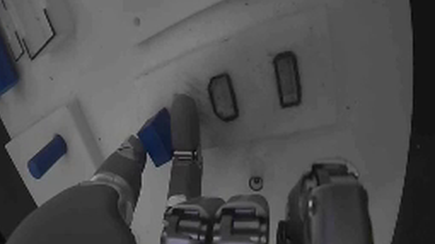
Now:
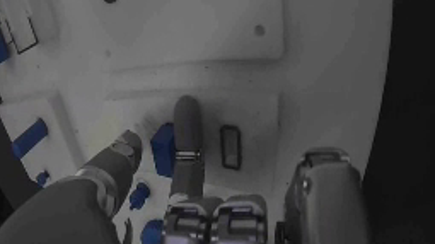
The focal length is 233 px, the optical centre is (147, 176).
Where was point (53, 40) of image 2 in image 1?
[70, 37]
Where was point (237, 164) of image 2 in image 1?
[297, 98]
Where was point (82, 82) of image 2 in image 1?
[105, 75]
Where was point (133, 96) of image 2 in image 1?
[170, 62]
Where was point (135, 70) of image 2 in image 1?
[168, 35]
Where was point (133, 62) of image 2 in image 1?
[168, 19]
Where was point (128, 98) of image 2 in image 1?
[164, 65]
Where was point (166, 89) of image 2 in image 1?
[205, 43]
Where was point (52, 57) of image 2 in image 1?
[67, 59]
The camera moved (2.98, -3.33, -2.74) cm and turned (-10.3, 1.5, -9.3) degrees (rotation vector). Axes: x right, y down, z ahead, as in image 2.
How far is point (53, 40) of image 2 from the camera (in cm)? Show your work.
Match in image 1: (70, 37)
Lens distortion: too large to triangulate
Depth ≈ 17.2 cm
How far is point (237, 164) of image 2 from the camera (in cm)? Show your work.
Match in image 1: (297, 98)
Lens distortion: too large to triangulate
Depth ≈ 12.9 cm
